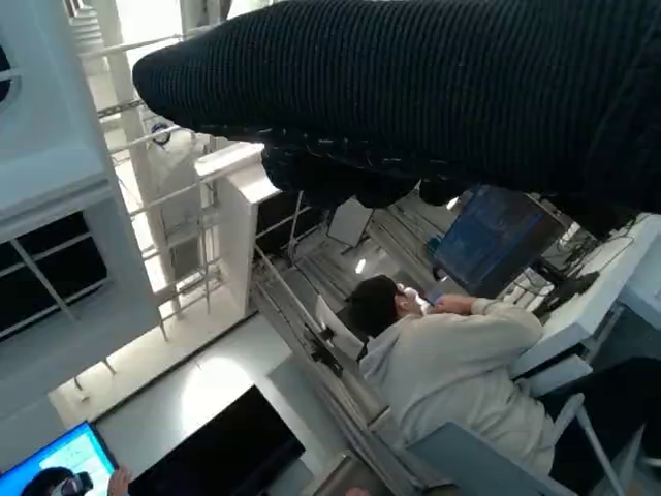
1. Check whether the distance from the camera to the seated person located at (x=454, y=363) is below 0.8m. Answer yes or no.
No.
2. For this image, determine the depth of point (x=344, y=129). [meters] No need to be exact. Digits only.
0.07
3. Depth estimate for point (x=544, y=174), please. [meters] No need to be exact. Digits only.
0.06
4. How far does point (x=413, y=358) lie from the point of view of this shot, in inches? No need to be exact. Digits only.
45
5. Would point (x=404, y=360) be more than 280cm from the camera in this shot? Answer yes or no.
No.
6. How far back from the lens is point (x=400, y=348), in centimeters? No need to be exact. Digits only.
118
